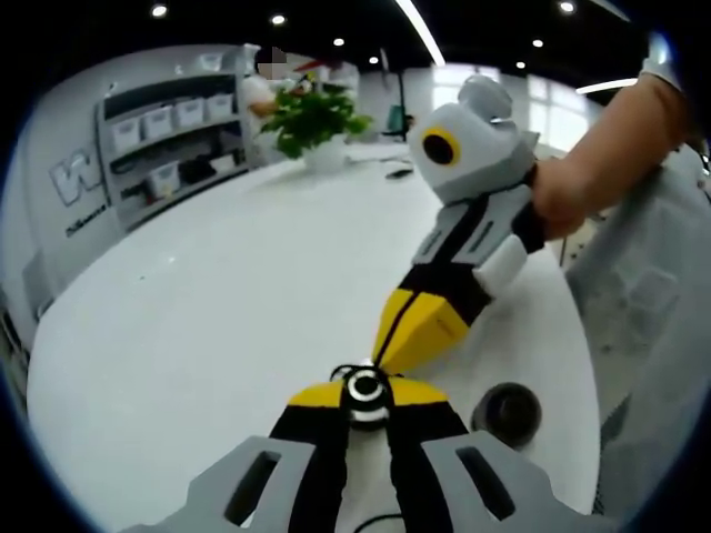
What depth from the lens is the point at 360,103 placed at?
13.560ft

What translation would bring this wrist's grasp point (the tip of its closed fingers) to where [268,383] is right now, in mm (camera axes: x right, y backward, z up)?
(-68, -25, -18)

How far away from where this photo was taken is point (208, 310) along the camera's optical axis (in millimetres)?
206

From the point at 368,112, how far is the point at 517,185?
5259 mm

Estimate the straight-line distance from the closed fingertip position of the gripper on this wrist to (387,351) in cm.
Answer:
2.1

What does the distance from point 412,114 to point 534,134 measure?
4511mm

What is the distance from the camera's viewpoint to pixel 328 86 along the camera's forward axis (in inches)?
115.96

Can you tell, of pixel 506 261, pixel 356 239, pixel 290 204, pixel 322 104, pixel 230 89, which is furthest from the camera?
pixel 230 89

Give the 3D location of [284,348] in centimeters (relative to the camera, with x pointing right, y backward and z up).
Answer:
(-5.9, -16.7, -5.7)

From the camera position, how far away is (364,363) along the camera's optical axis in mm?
135

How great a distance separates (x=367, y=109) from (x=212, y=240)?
5110 millimetres

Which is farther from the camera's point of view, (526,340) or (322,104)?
(322,104)

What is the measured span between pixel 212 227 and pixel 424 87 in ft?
17.085

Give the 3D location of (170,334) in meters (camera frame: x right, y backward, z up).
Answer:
(-0.194, -0.176, -0.063)

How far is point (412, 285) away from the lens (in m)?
0.140

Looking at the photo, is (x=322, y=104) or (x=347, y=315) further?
(x=322, y=104)

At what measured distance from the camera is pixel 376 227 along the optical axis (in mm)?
332

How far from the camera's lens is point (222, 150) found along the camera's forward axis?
2.140m

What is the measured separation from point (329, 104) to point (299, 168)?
358 millimetres

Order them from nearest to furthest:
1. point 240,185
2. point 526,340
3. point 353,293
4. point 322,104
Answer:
point 526,340 < point 353,293 < point 322,104 < point 240,185

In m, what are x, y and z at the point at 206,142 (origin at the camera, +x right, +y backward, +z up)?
(-1.737, -1.911, 1.451)

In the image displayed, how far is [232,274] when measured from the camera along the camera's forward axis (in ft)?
0.843

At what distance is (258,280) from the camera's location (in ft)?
0.797

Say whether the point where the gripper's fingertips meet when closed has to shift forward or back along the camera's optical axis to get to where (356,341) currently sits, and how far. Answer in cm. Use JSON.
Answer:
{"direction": "forward", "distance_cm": 5.4}

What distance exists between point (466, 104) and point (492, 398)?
0.572 feet

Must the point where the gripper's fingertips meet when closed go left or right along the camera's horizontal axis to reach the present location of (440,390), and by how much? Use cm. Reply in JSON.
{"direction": "right", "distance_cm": 4.6}
